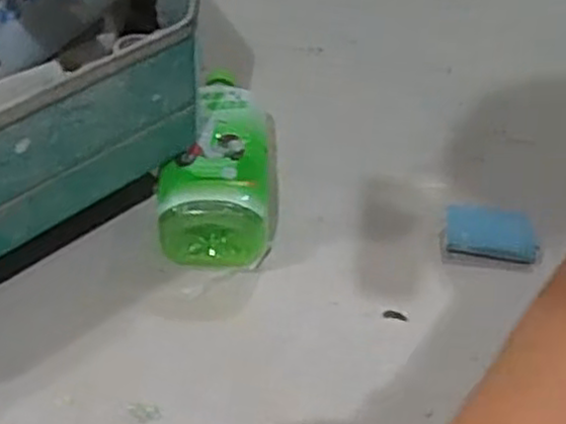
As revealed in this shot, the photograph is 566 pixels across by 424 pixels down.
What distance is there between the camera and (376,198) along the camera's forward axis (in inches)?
28.47

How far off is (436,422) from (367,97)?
0.370m

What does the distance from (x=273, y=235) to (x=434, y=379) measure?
175mm

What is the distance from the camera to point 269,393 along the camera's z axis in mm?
579

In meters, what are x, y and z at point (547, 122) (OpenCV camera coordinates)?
(0.264, -0.090, 0.787)

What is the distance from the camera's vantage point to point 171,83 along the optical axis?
563 millimetres

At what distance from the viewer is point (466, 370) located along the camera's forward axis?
24.00 inches

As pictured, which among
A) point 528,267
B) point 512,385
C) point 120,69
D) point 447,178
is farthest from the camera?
point 447,178

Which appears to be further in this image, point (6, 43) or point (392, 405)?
point (392, 405)

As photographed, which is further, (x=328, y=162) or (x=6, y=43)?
(x=328, y=162)

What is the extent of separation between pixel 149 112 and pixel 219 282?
156mm

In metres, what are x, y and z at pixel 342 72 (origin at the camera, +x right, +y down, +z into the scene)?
(0.065, -0.152, 0.832)

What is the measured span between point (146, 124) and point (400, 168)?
0.325m

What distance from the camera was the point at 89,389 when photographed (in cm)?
55.8

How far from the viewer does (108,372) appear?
1.861 feet

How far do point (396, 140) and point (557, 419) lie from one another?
587 millimetres

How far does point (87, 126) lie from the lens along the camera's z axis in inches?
20.68

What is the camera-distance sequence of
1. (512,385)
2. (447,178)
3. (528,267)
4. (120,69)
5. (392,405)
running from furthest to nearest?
(447,178), (528,267), (392,405), (120,69), (512,385)

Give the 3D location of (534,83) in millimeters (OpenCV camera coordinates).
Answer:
(265, -137, 828)

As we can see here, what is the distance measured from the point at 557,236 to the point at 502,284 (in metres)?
0.069

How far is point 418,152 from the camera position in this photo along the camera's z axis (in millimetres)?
816

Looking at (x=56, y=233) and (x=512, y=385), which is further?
(x=56, y=233)

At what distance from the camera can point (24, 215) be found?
1.778 feet
